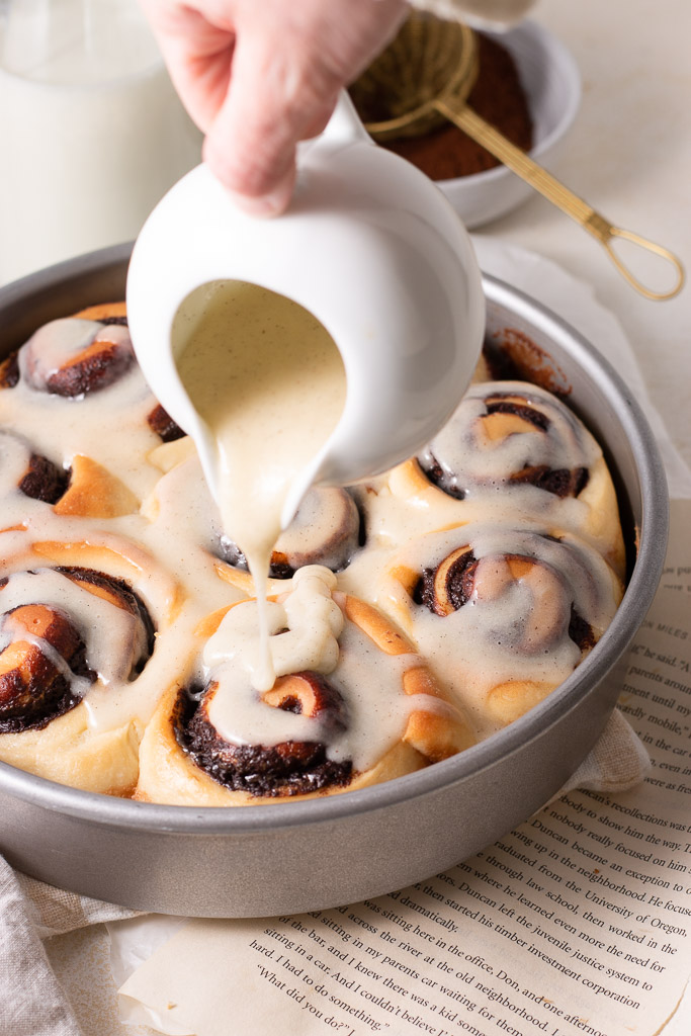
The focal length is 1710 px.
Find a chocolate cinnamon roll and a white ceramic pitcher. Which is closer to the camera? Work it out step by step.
Chocolate cinnamon roll: pixel (298, 708), depth ≈ 48.7 cm
White ceramic pitcher: pixel (338, 277), depth ≈ 41.7 cm
Compare the depths: 41.7 < 48.7
Closer to the camera: white ceramic pitcher
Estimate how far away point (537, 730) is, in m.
0.475
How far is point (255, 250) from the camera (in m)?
0.419
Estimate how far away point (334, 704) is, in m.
0.488
